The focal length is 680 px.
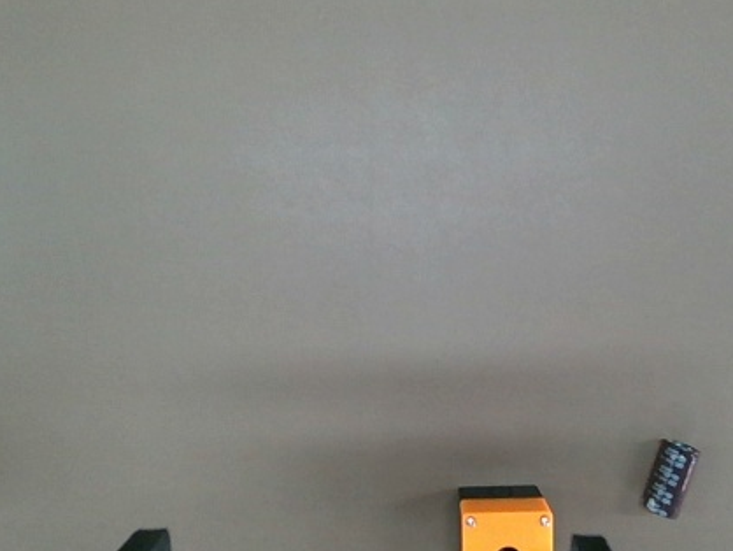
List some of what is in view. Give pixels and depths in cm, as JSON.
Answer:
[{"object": "small black cylinder", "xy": [668, 479], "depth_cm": 54.7}]

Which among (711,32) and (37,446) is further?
(37,446)

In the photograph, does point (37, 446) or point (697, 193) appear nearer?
point (697, 193)

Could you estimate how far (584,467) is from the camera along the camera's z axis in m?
0.574

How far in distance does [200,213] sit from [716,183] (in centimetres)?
43.9

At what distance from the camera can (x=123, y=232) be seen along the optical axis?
1.961ft

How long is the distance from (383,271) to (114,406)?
0.861 feet

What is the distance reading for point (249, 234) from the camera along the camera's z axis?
0.589 m

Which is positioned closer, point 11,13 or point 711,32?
point 711,32

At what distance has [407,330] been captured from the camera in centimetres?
58.1

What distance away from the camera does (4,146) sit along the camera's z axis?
60.3cm

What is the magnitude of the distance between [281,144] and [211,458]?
0.914 feet

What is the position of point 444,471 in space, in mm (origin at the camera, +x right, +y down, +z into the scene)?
(68, 171, 584)

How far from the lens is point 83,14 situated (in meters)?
0.592

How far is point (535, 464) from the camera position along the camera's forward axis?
578 mm

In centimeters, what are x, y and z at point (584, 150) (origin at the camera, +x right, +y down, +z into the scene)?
(18.4, -10.6, 56.3)

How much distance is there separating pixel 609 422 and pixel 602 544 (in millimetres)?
474

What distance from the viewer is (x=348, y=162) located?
58.0 cm
